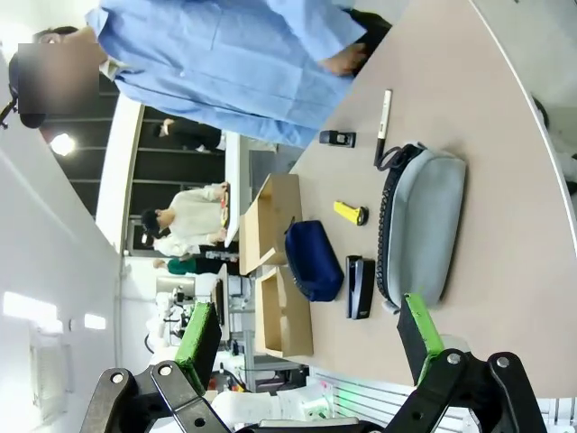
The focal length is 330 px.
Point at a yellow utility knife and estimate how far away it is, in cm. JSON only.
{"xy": [357, 216], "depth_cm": 60.6}
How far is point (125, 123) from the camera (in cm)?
577.8
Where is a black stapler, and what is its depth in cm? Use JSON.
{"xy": [359, 268], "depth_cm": 58.1}
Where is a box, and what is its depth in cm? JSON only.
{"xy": [283, 334], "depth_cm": 82.1}
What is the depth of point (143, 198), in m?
5.904
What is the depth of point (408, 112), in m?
0.482
